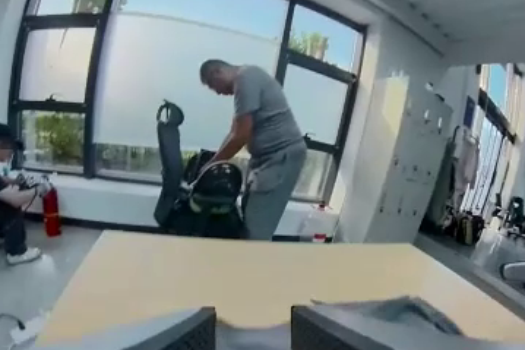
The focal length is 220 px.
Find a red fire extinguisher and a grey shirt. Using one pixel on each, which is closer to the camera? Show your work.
Red fire extinguisher: at (51, 213), depth ≈ 140.3 cm
Grey shirt: at (261, 95), depth ≈ 115.5 cm
Comparison: 115.5 < 140.3
Answer: grey shirt
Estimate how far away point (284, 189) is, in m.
1.294
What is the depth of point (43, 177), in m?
1.411
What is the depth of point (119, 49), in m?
1.576
